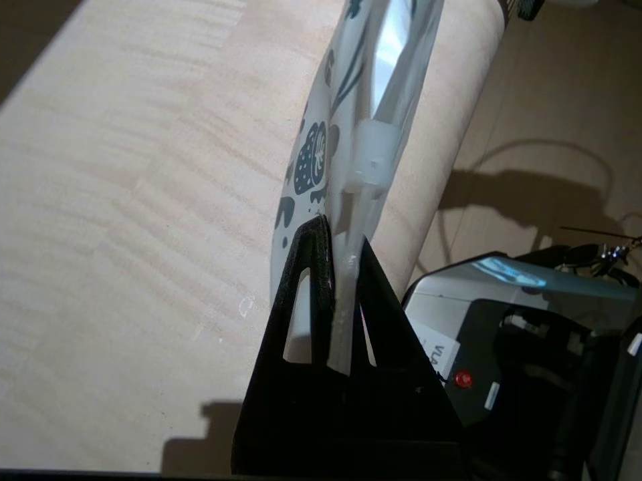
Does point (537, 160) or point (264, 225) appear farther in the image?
point (537, 160)

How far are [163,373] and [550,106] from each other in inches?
48.25

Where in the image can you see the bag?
(330, 133)

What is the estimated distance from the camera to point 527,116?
112.3 cm

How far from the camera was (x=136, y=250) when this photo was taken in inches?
7.29

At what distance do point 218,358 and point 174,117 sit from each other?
117 mm

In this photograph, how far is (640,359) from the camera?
1.296 ft

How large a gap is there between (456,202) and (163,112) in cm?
91.9

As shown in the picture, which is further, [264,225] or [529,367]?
[529,367]

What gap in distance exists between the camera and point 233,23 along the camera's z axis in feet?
0.75

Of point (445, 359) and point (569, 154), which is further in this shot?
point (569, 154)

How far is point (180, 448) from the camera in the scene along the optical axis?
0.16 meters

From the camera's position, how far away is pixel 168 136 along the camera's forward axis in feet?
0.67

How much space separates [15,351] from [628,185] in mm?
1287

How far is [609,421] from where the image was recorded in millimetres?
396

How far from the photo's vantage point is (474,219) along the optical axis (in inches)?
40.55

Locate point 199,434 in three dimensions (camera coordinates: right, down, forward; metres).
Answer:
(-0.048, 0.076, 0.165)

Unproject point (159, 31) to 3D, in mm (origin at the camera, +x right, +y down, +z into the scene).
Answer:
(-85, -110, 222)
